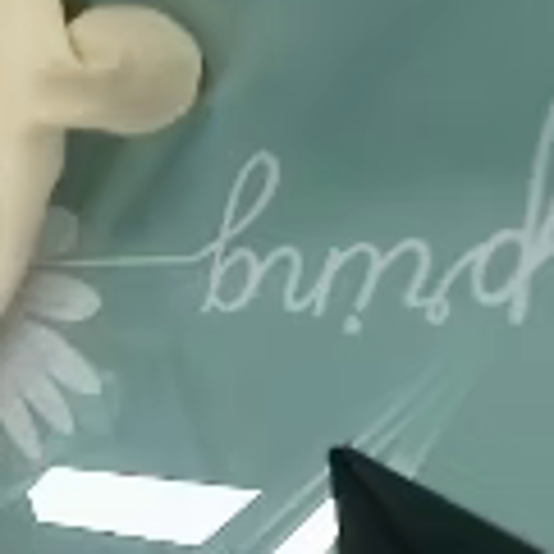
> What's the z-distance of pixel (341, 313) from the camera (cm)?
Approximately 23 centimetres.
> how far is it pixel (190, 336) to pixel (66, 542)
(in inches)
roughly 3 inches
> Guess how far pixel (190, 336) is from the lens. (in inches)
Somewhere near 10 inches.
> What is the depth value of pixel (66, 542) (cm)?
30 centimetres, roughly.
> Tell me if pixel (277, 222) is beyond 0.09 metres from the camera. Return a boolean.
True
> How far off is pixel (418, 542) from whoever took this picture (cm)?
It's about 16 centimetres away.
